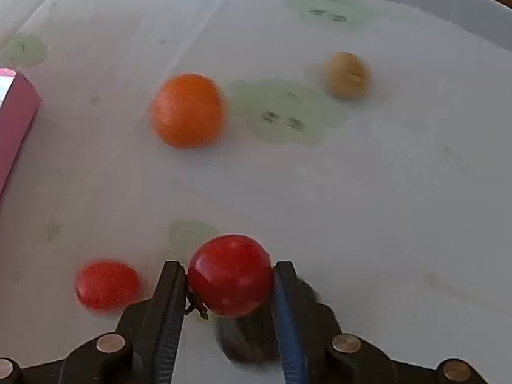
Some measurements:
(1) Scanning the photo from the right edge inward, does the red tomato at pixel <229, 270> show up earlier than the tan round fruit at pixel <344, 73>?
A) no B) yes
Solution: A
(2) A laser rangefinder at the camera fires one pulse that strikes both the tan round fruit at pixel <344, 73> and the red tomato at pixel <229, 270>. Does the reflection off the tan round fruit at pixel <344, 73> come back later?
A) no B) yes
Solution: B
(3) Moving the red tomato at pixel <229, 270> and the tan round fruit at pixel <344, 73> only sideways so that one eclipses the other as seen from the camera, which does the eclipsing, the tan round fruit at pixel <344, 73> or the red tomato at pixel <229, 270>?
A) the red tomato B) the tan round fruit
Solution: A
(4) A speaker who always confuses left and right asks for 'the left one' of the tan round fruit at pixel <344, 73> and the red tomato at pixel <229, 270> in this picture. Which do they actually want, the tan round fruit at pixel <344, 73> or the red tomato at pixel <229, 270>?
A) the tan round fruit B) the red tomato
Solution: A
